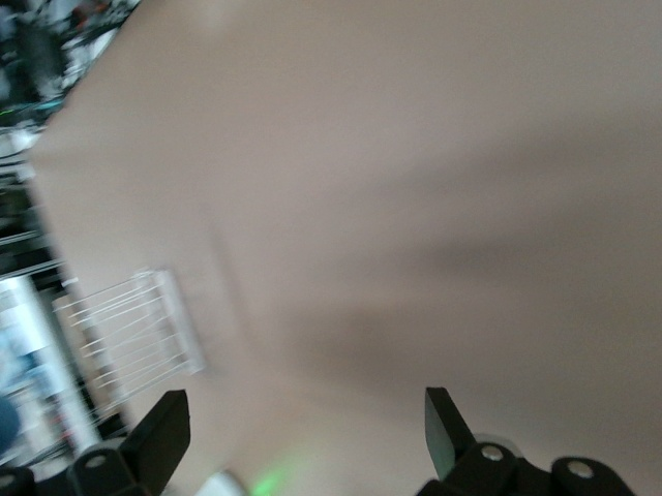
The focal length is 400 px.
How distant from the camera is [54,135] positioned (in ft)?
3.233

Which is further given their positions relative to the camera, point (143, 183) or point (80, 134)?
point (80, 134)

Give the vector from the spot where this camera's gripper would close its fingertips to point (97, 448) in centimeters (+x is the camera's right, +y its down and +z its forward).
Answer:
(-5.4, -0.5, -5.6)

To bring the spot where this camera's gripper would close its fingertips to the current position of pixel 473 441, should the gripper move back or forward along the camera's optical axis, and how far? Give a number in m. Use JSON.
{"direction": "back", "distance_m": 0.049}

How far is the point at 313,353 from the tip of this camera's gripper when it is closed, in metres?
0.410

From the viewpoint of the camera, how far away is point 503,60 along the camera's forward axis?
0.291 m

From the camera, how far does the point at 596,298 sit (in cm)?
30.2

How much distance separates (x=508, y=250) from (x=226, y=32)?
0.400 metres

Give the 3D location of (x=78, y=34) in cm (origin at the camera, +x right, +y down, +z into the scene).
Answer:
(-43.3, -36.5, 67.2)

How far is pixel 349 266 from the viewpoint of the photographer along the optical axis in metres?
0.463

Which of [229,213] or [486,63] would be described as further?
[229,213]

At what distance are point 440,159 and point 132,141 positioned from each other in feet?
1.953

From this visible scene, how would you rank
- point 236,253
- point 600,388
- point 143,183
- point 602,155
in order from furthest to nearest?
point 143,183
point 236,253
point 600,388
point 602,155

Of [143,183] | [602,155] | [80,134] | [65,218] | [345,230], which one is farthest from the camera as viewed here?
[65,218]

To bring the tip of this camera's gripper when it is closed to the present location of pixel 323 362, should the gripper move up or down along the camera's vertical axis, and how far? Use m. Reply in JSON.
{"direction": "down", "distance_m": 0.097}

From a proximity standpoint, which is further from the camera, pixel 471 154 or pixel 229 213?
pixel 229 213

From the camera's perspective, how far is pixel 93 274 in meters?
1.151

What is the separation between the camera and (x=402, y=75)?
0.346 meters

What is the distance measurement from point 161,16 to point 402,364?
554 mm

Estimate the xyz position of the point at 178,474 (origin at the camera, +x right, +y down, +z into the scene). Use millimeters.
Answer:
(-501, 729, 1282)

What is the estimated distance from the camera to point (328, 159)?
1.415ft

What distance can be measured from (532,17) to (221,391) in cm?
80.2

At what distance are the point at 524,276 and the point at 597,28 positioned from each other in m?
0.182

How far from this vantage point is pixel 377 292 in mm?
448

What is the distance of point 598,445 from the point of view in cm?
33.8

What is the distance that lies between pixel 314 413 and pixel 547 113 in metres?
0.516

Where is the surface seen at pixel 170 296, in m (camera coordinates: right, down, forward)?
(-0.341, 0.097, 0.833)
